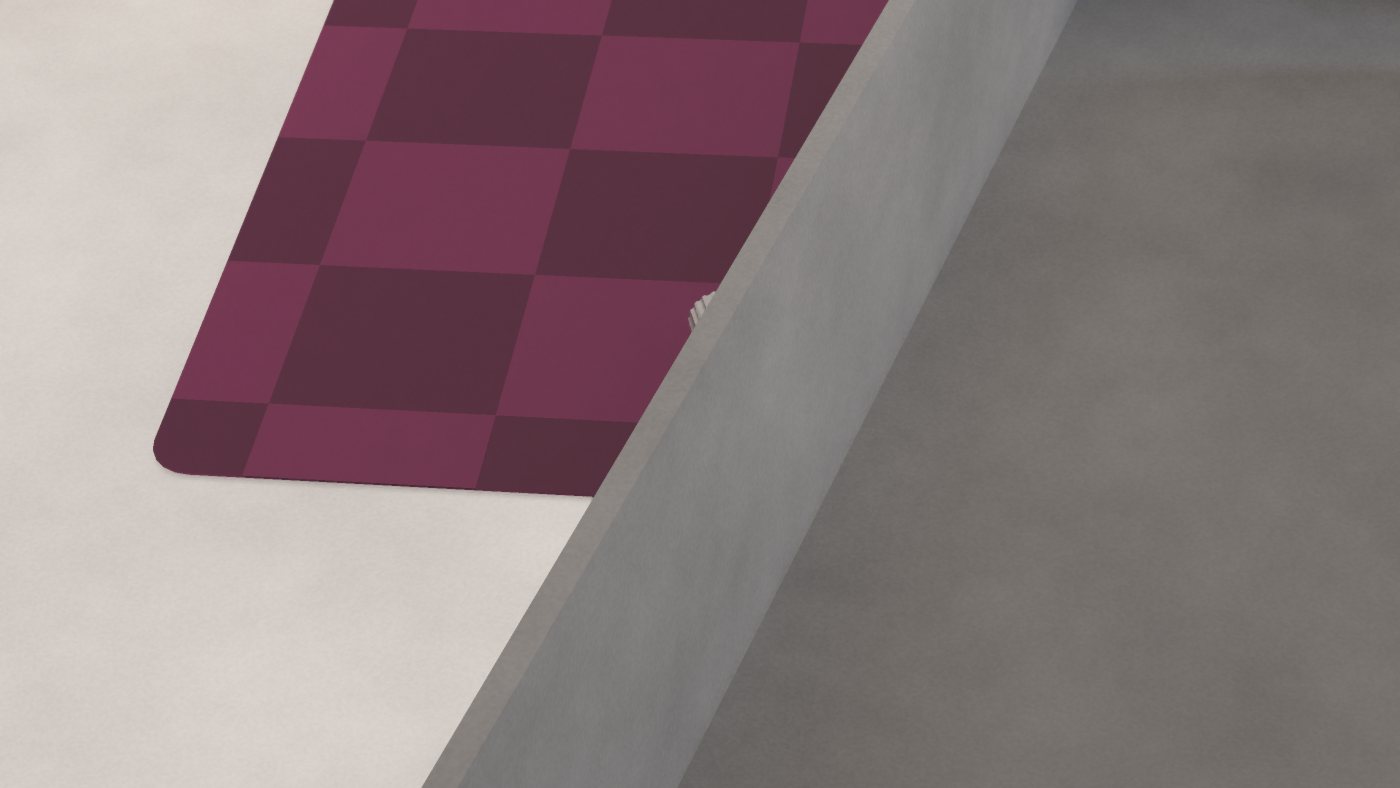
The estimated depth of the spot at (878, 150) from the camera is 21.3 inches.
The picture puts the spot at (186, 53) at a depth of 26.7 inches.
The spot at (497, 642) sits 20.9 inches from the camera.
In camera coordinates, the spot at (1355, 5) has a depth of 26.4 inches.
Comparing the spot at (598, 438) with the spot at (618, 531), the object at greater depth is the spot at (598, 438).
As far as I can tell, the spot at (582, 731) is 17.6 inches from the camera.
